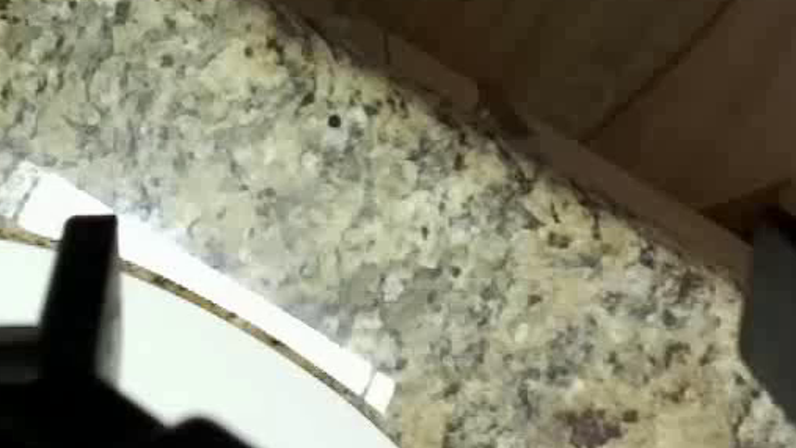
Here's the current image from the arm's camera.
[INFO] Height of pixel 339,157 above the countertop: 0.0 cm
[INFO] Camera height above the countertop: 35.9 cm
